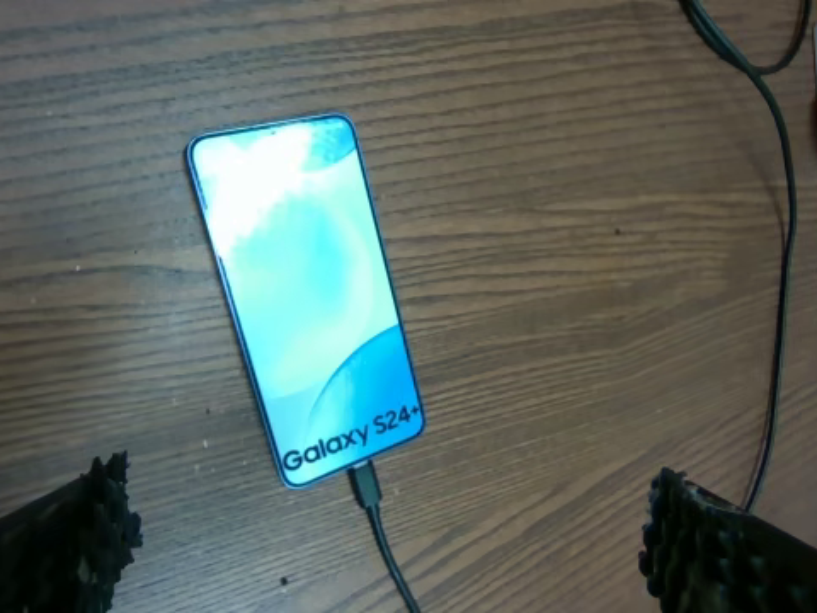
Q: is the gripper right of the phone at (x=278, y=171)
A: Yes
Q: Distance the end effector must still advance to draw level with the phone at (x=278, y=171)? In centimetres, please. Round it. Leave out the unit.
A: 17
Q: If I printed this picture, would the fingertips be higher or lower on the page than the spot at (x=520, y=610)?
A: Higher
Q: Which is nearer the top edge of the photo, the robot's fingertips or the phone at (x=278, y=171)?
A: The phone at (x=278, y=171)
